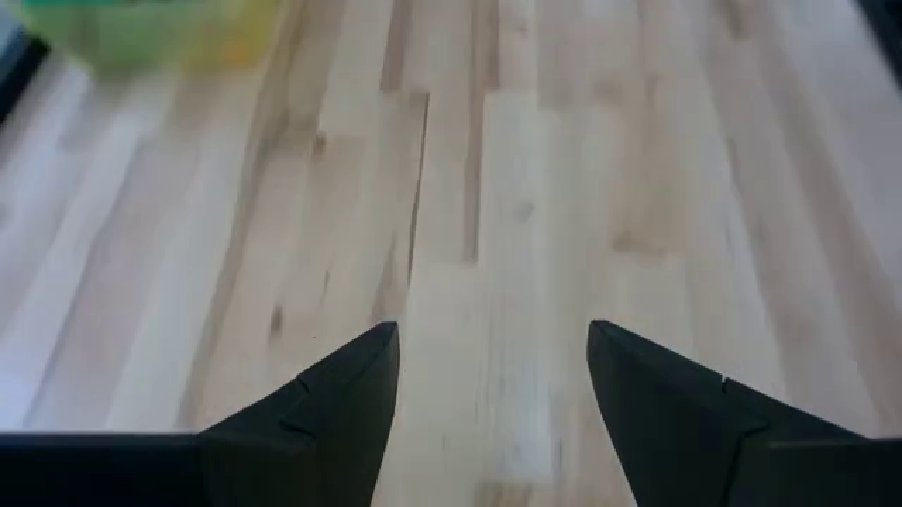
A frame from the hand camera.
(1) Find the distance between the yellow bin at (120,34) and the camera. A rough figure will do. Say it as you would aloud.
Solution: Three hundred sixty-four millimetres
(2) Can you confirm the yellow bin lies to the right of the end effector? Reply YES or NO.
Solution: NO
